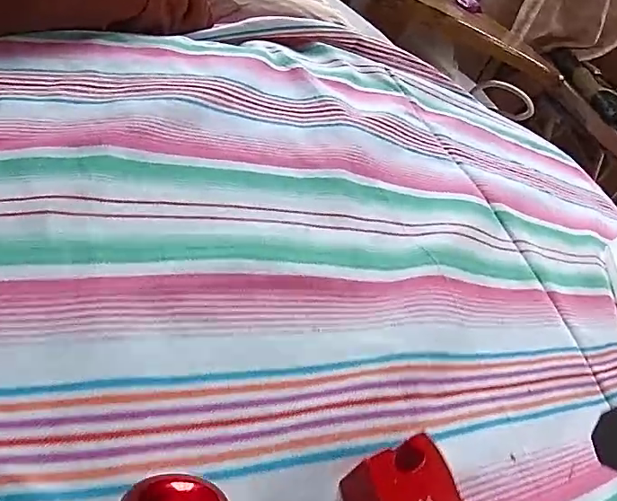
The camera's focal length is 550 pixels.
The z-distance from the camera to the surface at (550, 350) is 26.2 cm.
The extra depth of the surface at (455, 290) over the surface at (47, 337) is 11.2 cm.
Of the surface at (331, 224) and the surface at (353, 390), the more remote from the camera is the surface at (331, 224).
The surface at (13, 107) lies at a distance from the surface at (353, 390) of about 18.1 cm.
The distance from the camera to the surface at (7, 133) is 19.7 cm.
